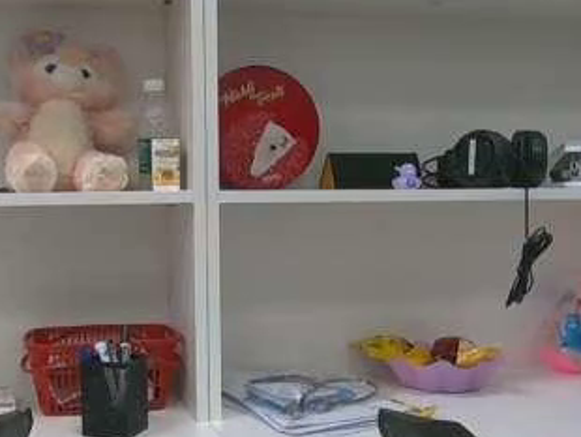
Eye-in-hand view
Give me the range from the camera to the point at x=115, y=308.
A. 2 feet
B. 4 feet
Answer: B
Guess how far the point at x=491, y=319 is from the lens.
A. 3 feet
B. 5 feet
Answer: B
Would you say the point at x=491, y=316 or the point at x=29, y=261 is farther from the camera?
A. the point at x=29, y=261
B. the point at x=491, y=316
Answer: B
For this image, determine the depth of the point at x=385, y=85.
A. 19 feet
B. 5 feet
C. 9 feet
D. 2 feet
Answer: B
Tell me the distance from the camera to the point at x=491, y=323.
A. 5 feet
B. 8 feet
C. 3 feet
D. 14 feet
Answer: A
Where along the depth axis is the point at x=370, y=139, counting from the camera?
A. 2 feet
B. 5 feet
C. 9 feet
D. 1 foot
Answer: B
